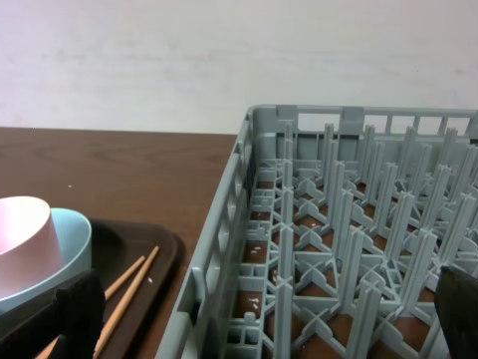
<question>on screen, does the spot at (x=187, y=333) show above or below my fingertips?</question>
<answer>below</answer>
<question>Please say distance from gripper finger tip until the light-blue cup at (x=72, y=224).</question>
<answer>29.8 cm</answer>
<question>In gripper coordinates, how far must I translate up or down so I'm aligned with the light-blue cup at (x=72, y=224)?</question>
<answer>down by 10.3 cm</answer>
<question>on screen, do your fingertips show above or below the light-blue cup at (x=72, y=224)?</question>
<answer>below</answer>
